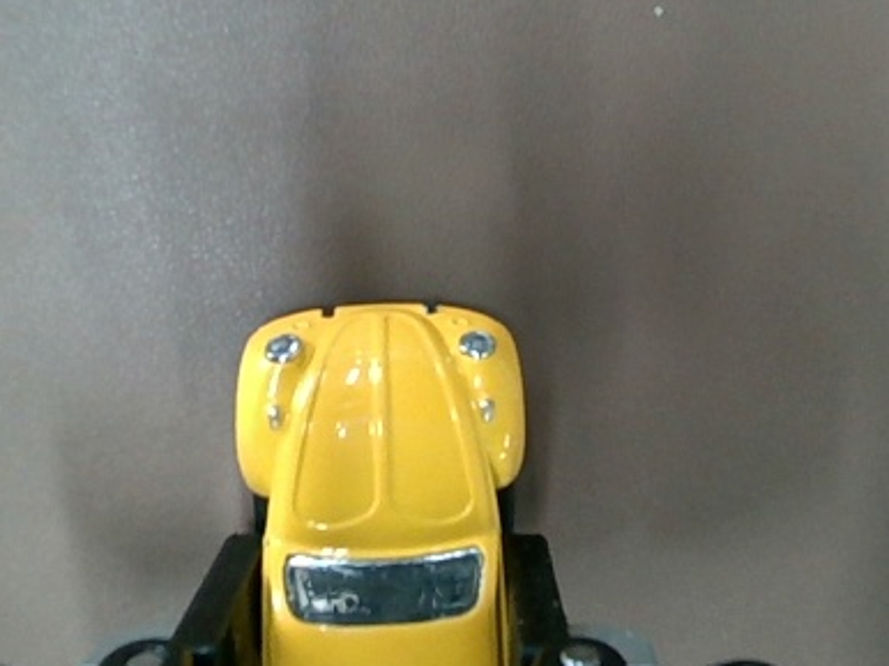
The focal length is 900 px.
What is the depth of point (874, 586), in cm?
17.2
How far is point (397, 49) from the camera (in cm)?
15.3
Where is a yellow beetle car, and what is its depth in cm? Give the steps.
Position in the image: (378, 429)
Opposite edges: (263, 546), (498, 546)
Apparent size = 498 - 263 = 235 px
Real size ≈ 3.4 cm
Depth = focal length · real size / apparent size = 900 · 3.4 / 235 = 13.0 cm
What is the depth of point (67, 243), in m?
0.152
